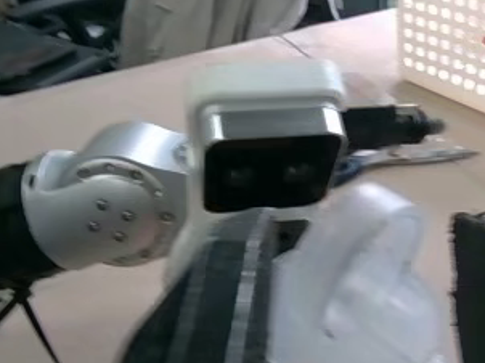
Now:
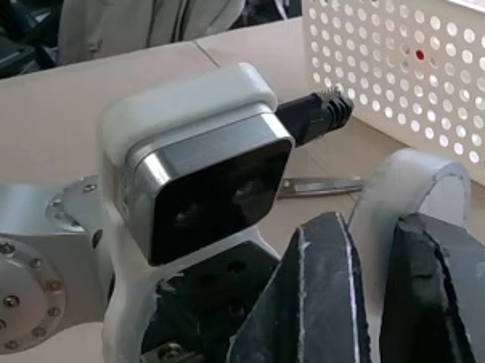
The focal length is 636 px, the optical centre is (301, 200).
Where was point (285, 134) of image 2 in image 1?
moved
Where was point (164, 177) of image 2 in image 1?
moved
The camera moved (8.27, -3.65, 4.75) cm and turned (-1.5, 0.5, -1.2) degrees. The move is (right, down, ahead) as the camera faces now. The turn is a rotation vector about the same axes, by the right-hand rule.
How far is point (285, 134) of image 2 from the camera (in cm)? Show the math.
In image 1: it moved, so can't triangulate
Depth by eye ≈ 16.5 cm
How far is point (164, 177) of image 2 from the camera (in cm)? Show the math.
In image 1: it moved, so can't triangulate
Depth by eye ≈ 15.0 cm
